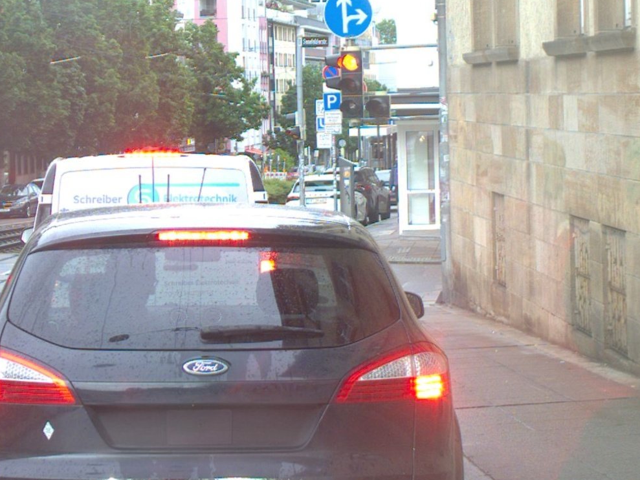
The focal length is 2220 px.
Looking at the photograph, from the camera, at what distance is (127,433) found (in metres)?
6.95

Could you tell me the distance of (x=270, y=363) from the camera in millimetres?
6970

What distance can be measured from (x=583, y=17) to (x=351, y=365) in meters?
12.2

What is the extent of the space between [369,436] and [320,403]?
218mm

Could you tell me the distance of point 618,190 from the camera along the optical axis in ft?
56.4

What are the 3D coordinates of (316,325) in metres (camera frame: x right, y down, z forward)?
(-0.01, 0.27, 6.98)

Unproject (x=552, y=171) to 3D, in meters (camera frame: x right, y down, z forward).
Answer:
(2.12, -0.62, 20.40)

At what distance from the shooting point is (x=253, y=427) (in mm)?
6988

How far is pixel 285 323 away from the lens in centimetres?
698

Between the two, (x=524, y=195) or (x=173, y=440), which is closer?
(x=173, y=440)

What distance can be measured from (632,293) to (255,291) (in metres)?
10.4

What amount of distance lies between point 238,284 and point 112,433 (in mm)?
615

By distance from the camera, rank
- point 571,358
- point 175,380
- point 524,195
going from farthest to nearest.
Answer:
1. point 524,195
2. point 571,358
3. point 175,380

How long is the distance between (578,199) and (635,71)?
258 centimetres

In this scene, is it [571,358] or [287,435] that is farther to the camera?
[571,358]

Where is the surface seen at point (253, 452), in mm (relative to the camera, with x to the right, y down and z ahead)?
(-207, 663, 6960)

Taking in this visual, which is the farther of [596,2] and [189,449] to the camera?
[596,2]

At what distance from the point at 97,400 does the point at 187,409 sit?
29cm

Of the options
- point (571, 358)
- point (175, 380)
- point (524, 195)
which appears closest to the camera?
point (175, 380)

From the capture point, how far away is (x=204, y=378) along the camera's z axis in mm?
6972

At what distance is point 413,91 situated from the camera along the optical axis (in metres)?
43.4

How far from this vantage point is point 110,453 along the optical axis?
6.97m

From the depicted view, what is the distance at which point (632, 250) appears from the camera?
668 inches
